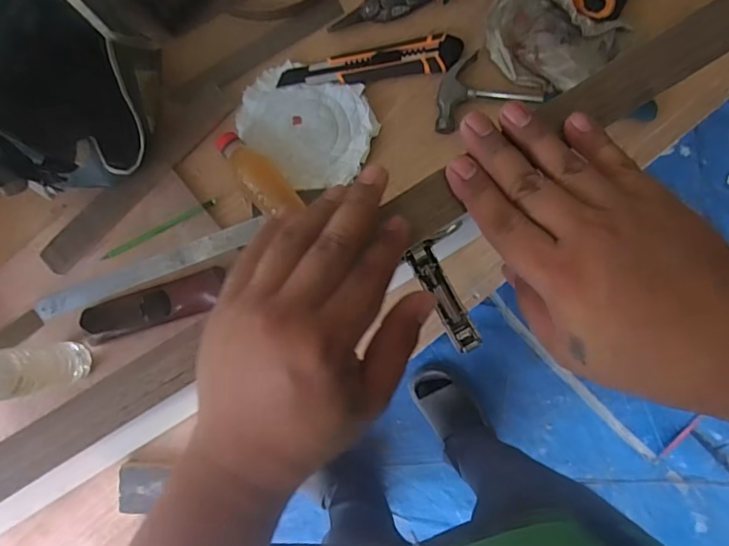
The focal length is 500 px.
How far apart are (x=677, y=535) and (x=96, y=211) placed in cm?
131.7

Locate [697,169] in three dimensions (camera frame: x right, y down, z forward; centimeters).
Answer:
(77.4, -24.1, 117.1)

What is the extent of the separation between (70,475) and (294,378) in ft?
1.926

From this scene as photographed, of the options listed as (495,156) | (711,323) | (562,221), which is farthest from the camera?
(495,156)

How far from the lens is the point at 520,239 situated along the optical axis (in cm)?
24.6

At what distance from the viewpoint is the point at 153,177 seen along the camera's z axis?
0.651m

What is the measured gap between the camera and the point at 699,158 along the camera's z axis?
3.847ft

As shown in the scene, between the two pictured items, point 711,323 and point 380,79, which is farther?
point 380,79

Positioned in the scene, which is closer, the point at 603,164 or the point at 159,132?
the point at 603,164

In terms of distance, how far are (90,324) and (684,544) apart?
1280 millimetres

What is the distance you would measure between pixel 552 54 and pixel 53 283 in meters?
0.691

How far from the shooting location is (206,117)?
64.3 cm

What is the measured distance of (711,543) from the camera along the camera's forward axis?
1123mm

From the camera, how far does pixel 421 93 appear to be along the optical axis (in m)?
0.625

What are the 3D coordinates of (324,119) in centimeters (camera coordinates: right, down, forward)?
(-5.0, -19.3, 63.2)

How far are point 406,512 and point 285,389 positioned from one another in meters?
1.095

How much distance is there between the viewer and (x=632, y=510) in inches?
44.56

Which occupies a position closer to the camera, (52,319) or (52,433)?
(52,433)

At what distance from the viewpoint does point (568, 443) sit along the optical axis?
1171 millimetres

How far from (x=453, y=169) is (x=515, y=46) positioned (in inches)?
16.50

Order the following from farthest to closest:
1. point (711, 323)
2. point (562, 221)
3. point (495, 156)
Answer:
point (495, 156) > point (562, 221) > point (711, 323)

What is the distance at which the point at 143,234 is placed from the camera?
0.654m

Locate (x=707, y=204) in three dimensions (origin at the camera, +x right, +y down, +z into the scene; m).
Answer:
(0.806, -0.161, 1.185)
